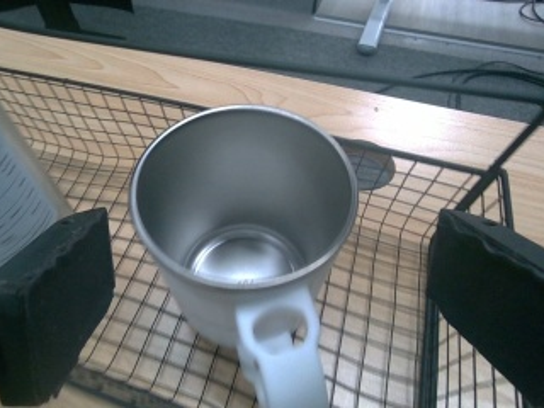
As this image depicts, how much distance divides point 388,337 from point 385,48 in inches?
57.81

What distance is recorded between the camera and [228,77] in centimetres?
34.3

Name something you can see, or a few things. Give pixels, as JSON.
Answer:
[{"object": "white-handled steel mug", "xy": [243, 230]}]

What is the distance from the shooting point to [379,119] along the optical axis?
0.32 metres

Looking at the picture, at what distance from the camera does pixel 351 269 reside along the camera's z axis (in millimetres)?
233

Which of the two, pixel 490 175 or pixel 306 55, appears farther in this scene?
pixel 306 55

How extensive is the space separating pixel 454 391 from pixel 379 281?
2.58 inches

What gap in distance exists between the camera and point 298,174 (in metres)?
0.18

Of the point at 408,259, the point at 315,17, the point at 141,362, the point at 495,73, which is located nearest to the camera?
the point at 141,362

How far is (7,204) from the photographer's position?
0.17m

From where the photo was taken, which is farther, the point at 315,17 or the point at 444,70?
the point at 315,17

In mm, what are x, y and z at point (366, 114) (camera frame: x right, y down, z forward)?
(78, -75, 319)

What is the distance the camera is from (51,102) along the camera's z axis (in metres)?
0.32

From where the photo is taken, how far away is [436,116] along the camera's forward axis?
1.047ft

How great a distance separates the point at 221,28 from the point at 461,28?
0.96 metres

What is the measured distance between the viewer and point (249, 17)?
1570mm

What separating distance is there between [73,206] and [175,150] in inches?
5.37

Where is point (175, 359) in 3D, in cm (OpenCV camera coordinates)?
(-5.3, 8.6, 19.9)
